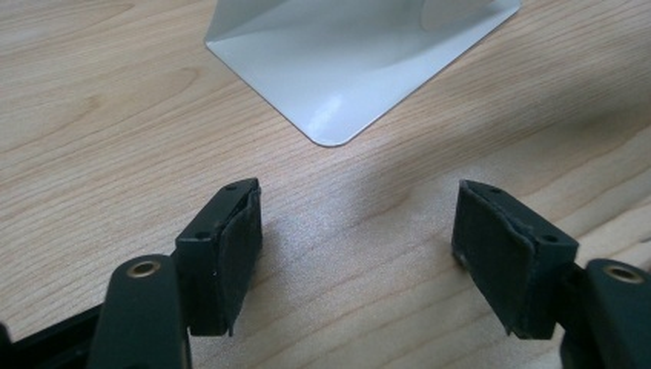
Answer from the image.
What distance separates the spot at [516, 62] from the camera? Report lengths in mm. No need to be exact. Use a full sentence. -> The spot at [516, 62] lies at roughly 150 mm from the camera.
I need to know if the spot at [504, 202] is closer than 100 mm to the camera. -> Yes.
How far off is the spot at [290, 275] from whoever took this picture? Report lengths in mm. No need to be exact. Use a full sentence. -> The depth of the spot at [290, 275] is 101 mm.
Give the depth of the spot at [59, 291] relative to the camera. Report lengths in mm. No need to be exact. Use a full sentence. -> From the viewpoint of this photo, the spot at [59, 291] is 99 mm away.
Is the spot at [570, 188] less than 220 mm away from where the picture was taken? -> Yes.
